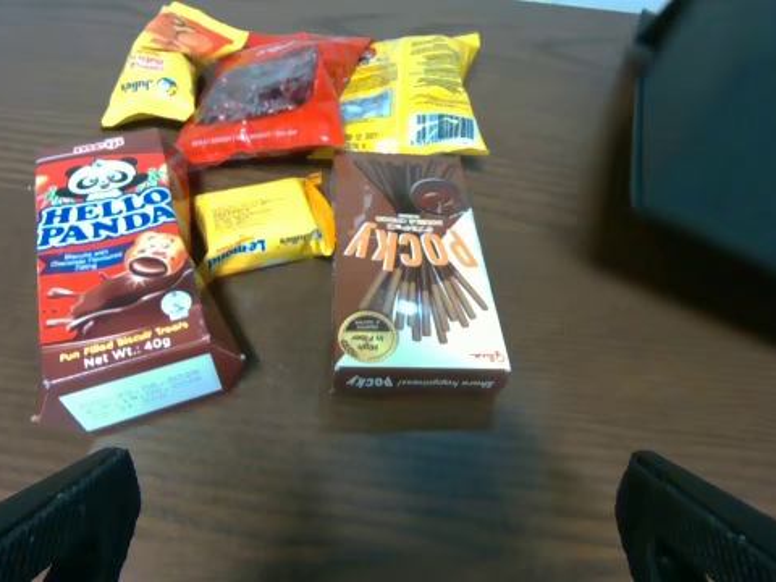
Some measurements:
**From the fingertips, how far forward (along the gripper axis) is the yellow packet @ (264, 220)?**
About 18.4 centimeters

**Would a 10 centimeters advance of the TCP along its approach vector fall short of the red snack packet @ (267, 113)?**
Yes

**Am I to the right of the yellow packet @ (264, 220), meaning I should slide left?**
Yes

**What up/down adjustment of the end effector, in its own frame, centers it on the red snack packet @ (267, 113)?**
Up: 3.0 centimeters

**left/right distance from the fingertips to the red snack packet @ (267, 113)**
Left: 6.3 centimeters

